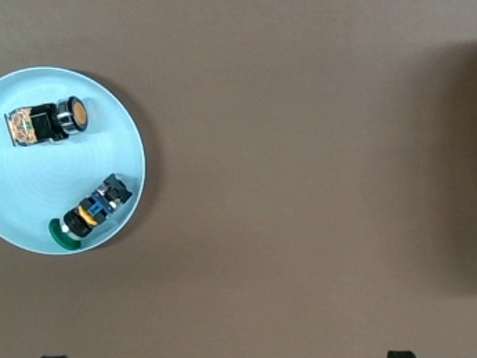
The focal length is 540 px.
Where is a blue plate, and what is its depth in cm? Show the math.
Location: (17, 185)
Edge pixels: (50, 68), (50, 253)
Apparent span = 253 - 68 = 185 px
Real span ≈ 18.4 cm
Distance = focal length * real span / apparent span = 540 * 18.4 / 185 = 53.7 cm
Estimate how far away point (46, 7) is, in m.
0.514
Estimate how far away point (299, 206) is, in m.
0.540
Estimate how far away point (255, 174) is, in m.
0.535
